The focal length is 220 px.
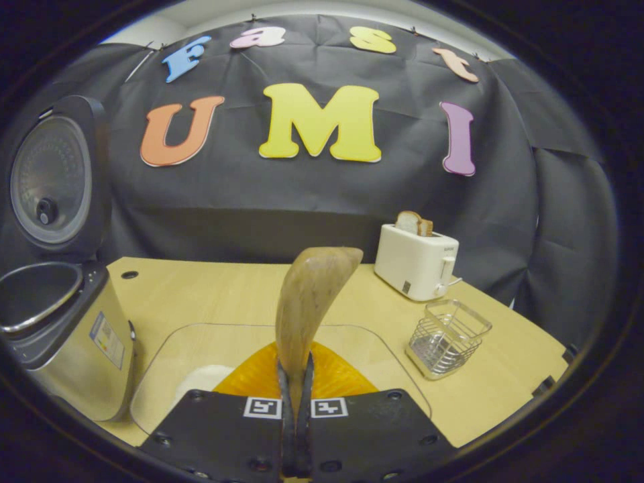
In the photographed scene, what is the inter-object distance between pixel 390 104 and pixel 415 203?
0.380 m

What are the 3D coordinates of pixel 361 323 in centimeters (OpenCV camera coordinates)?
(8.3, 18.3, 39.4)

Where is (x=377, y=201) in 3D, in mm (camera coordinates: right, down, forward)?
(169, -136, 628)

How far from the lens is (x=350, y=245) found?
67.2 cm

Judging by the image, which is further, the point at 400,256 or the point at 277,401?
the point at 400,256

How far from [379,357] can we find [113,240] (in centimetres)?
97.9

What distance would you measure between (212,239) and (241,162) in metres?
0.290

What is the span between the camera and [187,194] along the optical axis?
572mm

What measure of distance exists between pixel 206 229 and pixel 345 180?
0.463 meters

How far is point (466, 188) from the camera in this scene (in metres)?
0.625

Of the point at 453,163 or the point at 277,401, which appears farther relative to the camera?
the point at 453,163

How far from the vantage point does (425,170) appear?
1.962 ft

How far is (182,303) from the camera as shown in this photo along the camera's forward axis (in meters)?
0.378

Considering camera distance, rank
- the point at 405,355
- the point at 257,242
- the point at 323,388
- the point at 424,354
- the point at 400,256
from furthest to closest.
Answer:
1. the point at 257,242
2. the point at 400,256
3. the point at 405,355
4. the point at 424,354
5. the point at 323,388

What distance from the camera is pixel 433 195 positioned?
63.1 cm

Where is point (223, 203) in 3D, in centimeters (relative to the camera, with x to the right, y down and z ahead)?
(-29.3, -13.2, 59.3)

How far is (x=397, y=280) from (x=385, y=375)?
0.302 metres

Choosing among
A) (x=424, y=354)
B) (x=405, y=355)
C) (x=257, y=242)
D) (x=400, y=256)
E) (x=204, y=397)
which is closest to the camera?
(x=204, y=397)

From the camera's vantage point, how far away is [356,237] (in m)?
0.665

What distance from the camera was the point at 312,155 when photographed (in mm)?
583

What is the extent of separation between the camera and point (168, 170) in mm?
545

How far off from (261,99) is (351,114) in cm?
28.7

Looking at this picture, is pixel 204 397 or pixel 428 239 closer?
pixel 204 397
